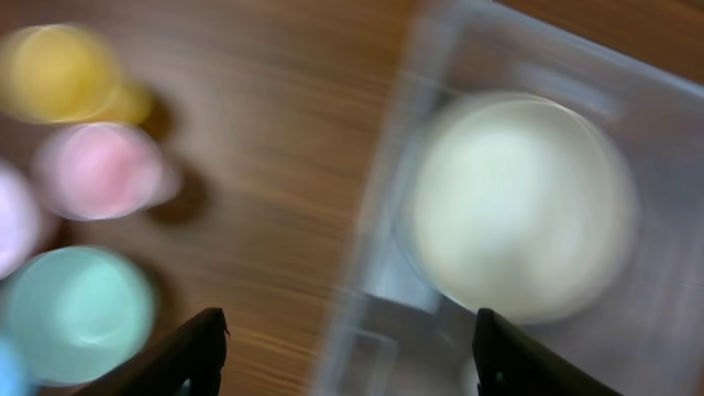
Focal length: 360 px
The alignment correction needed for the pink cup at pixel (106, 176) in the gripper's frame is 22.6cm to the left and 5.3cm down.
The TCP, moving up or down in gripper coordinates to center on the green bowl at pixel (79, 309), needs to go 18.3cm down.
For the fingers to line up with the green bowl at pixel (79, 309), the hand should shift 27.2cm to the left.
